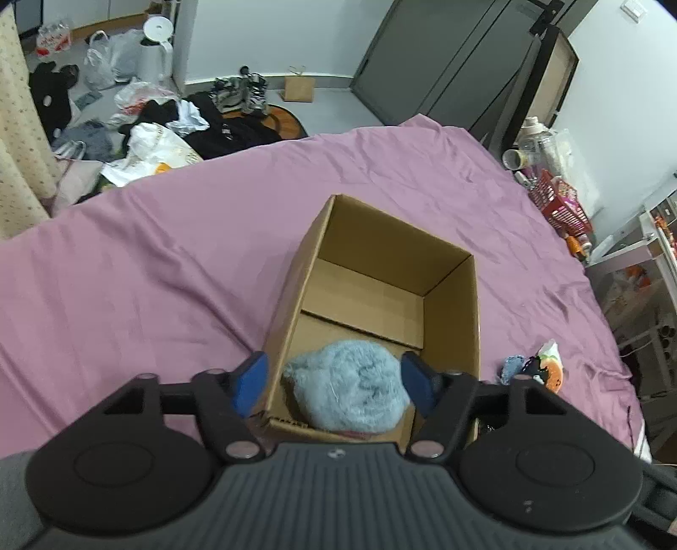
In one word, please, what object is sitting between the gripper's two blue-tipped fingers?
Box
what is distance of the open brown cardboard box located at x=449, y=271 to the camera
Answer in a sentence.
From the look of it, the open brown cardboard box located at x=449, y=271 is 31.8 centimeters from the camera.
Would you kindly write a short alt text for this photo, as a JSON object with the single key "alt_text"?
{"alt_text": "A black robotic gripper with blue fingertips at an open cardboard box with a fluffy pale-blue item inside, on a bed with a mauve-pink sheet in a cluttered room."}
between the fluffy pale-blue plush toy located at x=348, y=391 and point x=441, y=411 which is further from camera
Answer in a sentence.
Between the fluffy pale-blue plush toy located at x=348, y=391 and point x=441, y=411, the greater distance from the camera belongs to the fluffy pale-blue plush toy located at x=348, y=391.
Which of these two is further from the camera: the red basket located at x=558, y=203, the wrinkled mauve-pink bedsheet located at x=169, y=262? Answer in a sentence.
Of the red basket located at x=558, y=203 and the wrinkled mauve-pink bedsheet located at x=169, y=262, the camera is farther from the red basket.
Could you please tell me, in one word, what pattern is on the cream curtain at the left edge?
Dotted
